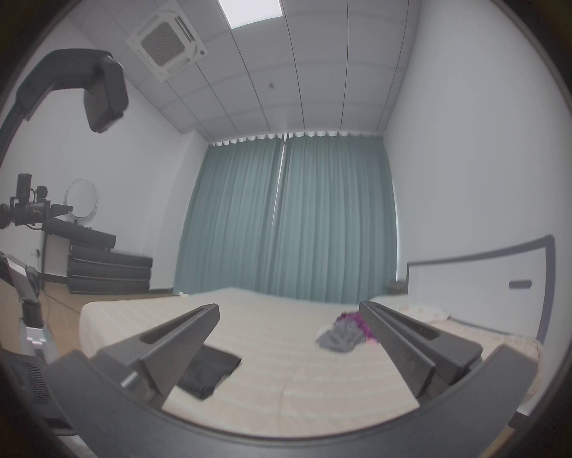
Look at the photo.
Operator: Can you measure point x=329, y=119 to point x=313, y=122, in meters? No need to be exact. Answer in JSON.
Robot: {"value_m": 0.27}
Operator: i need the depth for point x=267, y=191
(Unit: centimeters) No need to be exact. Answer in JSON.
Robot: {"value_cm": 226}
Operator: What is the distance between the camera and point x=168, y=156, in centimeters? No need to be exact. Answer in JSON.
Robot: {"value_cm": 224}
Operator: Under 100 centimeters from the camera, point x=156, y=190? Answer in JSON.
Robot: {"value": false}
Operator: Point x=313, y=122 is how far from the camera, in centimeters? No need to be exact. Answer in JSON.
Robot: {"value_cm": 216}
